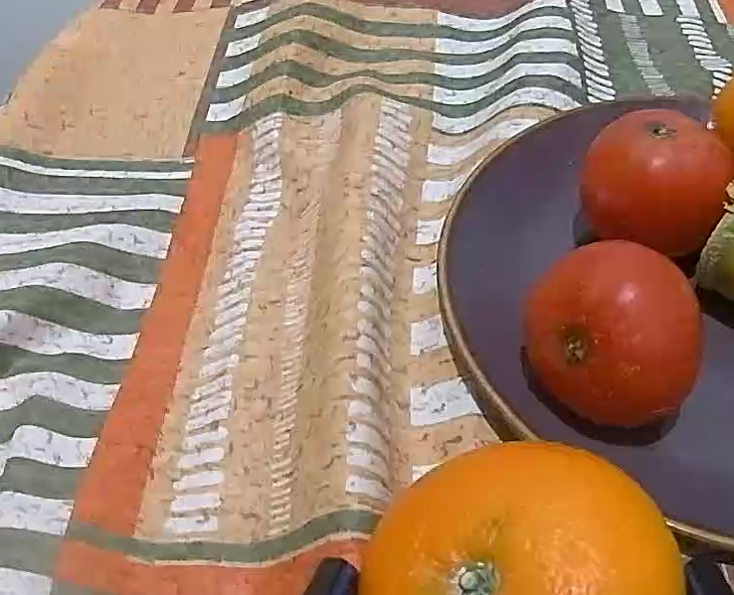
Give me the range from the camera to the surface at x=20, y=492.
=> 16.0 centimeters
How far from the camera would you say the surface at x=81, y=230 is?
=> 23.9 centimeters
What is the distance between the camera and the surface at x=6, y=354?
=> 19.8 centimeters
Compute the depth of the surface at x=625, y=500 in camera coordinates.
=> 9.5 centimeters
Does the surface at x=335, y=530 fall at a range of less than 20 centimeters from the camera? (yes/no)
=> yes
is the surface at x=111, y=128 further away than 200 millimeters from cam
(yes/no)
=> yes
